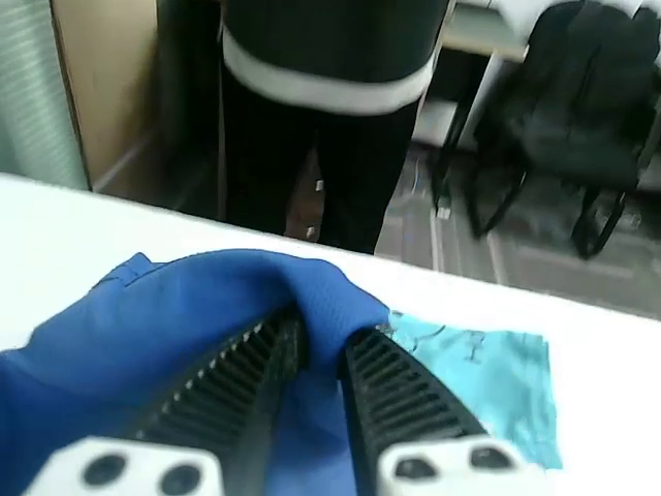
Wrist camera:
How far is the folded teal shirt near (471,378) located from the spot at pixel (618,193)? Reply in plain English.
Measured point to point, the folded teal shirt near (471,378) and the spot at pixel (618,193) are 167.6 centimeters apart.
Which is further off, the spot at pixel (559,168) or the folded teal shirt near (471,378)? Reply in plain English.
Of the spot at pixel (559,168) and the folded teal shirt near (471,378), the one with the larger depth is the spot at pixel (559,168).
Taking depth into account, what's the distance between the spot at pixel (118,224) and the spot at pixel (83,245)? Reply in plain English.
The actual distance between the spot at pixel (118,224) and the spot at pixel (83,245) is close to 4.7 centimeters.
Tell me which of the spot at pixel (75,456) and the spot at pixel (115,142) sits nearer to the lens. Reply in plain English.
The spot at pixel (75,456) and the spot at pixel (115,142) differ in depth, and the closer of them is the spot at pixel (75,456).
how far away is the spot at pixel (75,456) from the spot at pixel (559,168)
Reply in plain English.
A string stretched from the spot at pixel (559,168) to the spot at pixel (75,456) would measure 184.1 centimeters.
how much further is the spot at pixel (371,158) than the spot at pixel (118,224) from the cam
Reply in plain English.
Measured from the camera, the spot at pixel (371,158) sits behind the spot at pixel (118,224) by 41.5 centimeters.
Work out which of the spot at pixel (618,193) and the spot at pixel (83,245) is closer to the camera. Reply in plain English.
Comparing the spot at pixel (618,193) with the spot at pixel (83,245), the nearer to the camera is the spot at pixel (83,245).
